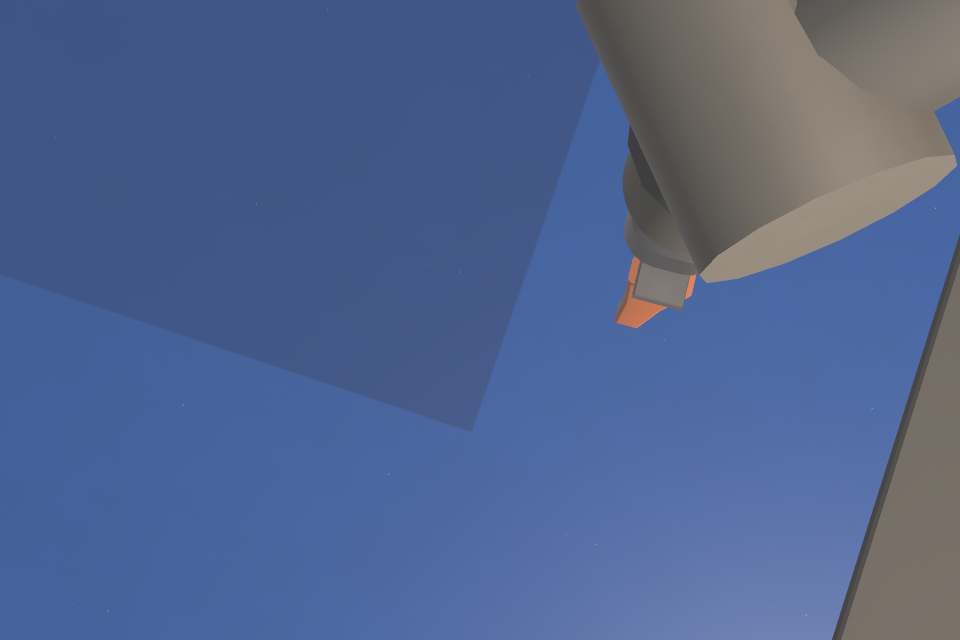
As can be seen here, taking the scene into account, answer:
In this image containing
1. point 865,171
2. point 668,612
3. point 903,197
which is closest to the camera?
point 865,171

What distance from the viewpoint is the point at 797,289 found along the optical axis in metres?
2.103

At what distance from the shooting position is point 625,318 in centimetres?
133.5

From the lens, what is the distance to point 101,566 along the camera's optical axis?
206.3 centimetres

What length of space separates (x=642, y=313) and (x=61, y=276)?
0.872 m

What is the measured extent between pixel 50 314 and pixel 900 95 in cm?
114.2

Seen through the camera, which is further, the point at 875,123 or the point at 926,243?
the point at 926,243

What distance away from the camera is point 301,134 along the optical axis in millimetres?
2126

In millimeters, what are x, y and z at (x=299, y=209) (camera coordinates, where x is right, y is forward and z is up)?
(-129, 2115, 79)

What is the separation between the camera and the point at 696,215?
1.066 m

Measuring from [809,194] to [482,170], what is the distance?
3.578ft

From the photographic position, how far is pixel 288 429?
2083mm

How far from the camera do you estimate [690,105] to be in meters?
1.058

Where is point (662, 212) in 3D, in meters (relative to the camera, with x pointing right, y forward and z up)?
(0.073, 1.191, 0.043)

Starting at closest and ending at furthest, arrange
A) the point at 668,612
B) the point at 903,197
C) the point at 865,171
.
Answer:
the point at 865,171 < the point at 903,197 < the point at 668,612

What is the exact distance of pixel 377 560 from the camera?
2.064m

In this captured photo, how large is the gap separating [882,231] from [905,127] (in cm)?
106.9

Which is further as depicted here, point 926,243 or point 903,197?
point 926,243

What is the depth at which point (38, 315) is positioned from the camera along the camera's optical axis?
6.887 feet

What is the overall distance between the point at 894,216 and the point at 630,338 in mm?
209

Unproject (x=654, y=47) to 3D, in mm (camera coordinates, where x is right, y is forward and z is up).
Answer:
(63, 1065, 98)

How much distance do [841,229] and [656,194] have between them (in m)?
0.077

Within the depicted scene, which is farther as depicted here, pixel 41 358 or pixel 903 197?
pixel 41 358
